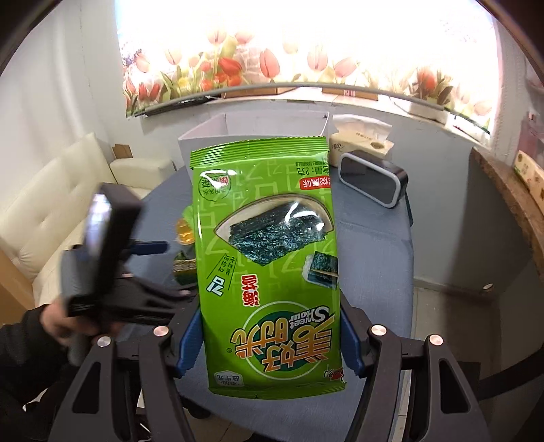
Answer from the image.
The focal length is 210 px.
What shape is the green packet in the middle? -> It is an upright rectangle with crimped top and bottom edges.
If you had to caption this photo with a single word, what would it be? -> Snack
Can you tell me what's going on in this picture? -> A black gripper is in front of a green snack packet with Asian lettering, above a grey table cluttered with other items near a window with a floral print.
When you look at this photo, can you tell me which of the two, pixel column 257, row 164 or the tulip-printed blind near column 289, row 65, is positioned farther away from the camera that took it? -> My answer is the tulip-printed blind near column 289, row 65.
